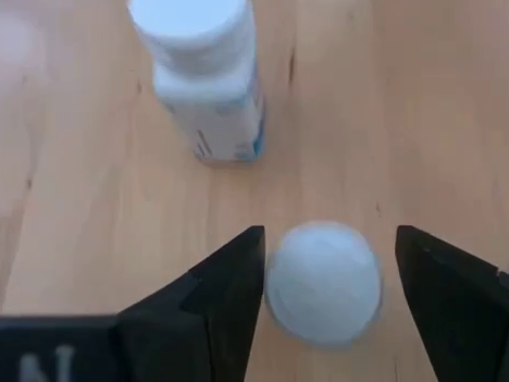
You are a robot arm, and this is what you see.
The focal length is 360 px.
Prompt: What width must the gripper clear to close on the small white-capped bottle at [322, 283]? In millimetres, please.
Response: 31 mm

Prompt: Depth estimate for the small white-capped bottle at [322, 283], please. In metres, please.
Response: 0.095 m

